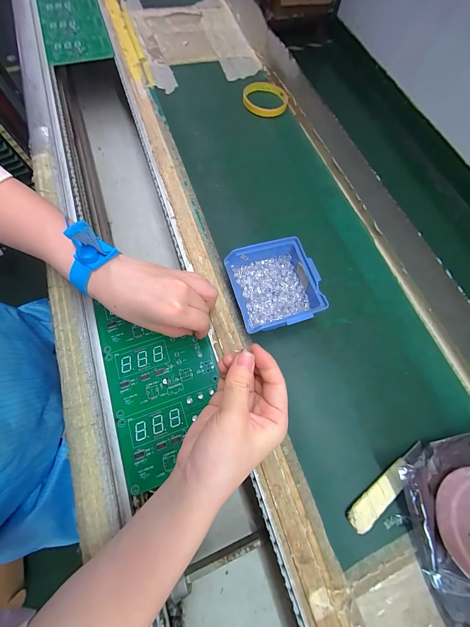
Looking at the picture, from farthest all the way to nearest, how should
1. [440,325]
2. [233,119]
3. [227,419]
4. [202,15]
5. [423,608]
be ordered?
1. [202,15]
2. [233,119]
3. [440,325]
4. [423,608]
5. [227,419]

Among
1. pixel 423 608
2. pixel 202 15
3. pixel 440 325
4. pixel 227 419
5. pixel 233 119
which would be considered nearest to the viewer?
pixel 227 419

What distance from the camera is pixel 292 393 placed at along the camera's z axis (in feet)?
0.92

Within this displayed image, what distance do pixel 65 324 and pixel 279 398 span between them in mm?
263

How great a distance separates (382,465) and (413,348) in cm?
14.5

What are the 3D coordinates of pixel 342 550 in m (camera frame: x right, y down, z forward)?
(0.104, 0.228, 0.228)

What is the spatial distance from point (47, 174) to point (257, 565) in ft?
2.07

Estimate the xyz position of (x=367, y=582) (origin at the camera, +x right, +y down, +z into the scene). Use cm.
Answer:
(12.5, 25.4, 22.3)

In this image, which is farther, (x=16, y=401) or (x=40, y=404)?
(x=40, y=404)

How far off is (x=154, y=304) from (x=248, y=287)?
0.410 feet

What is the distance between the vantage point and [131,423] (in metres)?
0.27

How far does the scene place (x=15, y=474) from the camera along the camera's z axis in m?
0.23

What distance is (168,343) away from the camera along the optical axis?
29.7cm

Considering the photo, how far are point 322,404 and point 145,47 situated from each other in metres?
0.76

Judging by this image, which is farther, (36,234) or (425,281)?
(425,281)

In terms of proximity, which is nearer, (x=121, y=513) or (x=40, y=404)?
(x=121, y=513)

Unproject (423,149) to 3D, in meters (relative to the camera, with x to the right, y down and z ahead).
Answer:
(1.180, -1.028, 1.478)

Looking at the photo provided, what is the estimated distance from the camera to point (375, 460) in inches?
10.09

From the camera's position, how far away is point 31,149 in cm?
37.9

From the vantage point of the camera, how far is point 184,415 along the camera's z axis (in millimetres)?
270

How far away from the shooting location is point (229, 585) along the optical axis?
0.30 meters

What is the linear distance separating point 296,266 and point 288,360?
0.12 metres

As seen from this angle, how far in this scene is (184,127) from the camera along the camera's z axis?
0.41 m
